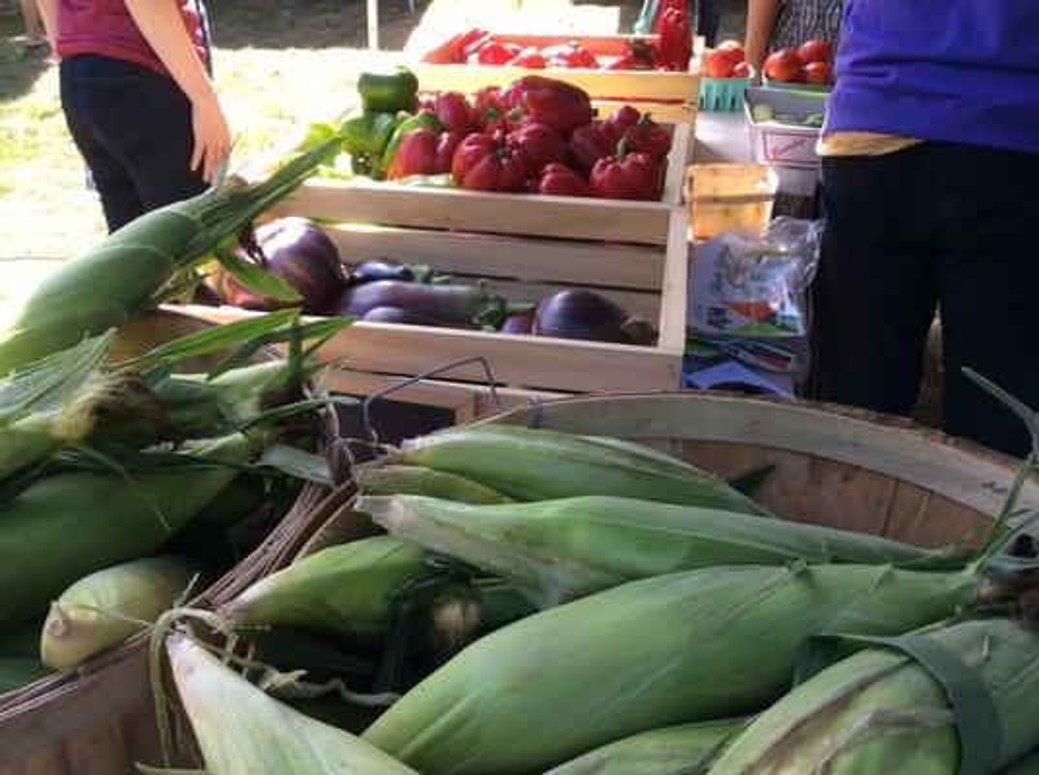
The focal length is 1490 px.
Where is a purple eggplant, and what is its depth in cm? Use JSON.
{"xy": [433, 301], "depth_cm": 131.0}
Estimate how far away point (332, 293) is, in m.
1.350
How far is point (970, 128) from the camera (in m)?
1.242
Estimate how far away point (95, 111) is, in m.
1.520
